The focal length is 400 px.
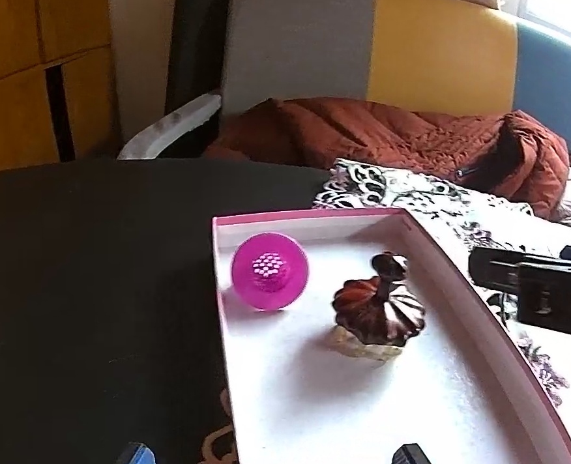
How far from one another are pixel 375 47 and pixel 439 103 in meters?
0.212

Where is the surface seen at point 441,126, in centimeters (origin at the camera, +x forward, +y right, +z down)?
(84.1, 34.4, -25.5)

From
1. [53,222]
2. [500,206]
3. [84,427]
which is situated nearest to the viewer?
[84,427]

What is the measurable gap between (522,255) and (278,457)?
0.527 ft

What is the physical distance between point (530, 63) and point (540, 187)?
0.450 metres

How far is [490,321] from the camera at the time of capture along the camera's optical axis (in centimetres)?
26.0

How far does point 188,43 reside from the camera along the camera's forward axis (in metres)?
1.071

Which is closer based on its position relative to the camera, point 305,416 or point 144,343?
point 305,416

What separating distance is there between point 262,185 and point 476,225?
266 millimetres

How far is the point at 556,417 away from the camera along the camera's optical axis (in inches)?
7.19

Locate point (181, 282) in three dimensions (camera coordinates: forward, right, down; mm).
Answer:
(330, -88, 41)

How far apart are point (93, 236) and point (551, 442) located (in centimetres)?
44.6

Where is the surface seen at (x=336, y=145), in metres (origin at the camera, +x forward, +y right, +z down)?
(0.752, 0.096, -0.169)

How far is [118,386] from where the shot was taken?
233mm

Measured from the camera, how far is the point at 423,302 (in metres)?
0.311

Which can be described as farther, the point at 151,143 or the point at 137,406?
the point at 151,143

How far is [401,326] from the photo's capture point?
0.240 meters

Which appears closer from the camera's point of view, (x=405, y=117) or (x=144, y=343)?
(x=144, y=343)

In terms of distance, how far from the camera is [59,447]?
188 mm

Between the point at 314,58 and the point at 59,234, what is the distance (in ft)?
2.616

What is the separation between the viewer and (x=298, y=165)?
77.6cm

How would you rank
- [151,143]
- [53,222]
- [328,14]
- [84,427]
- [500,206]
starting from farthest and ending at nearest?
[328,14]
[151,143]
[500,206]
[53,222]
[84,427]

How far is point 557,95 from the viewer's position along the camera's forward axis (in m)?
0.870
